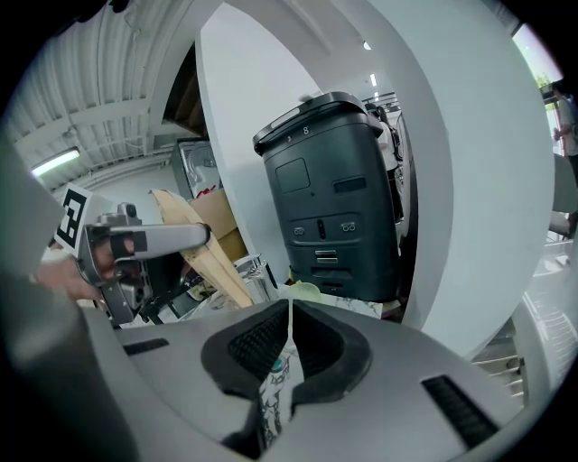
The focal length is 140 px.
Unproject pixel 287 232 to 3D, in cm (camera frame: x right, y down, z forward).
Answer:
(-1.8, 0.8, 69.7)

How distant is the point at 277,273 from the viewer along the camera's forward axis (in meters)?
0.944

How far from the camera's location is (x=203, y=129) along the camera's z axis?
1.631 meters

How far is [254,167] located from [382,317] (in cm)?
112.6

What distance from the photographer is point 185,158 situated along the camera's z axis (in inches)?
44.72

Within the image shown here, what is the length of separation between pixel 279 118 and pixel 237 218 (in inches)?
22.32

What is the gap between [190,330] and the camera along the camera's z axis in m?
0.046

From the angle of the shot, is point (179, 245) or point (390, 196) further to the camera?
point (390, 196)

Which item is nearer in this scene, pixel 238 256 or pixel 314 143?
pixel 314 143

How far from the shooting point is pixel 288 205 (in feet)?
2.049

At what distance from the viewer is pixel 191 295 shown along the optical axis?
1.057 metres

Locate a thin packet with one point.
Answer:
(276, 383)

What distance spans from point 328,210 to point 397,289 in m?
0.575

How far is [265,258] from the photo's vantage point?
860 millimetres

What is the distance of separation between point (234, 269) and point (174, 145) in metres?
1.858

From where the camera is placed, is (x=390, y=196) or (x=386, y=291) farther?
(x=386, y=291)

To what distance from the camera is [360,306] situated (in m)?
0.223

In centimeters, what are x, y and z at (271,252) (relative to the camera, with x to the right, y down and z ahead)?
(-13.2, 14.4, 90.1)
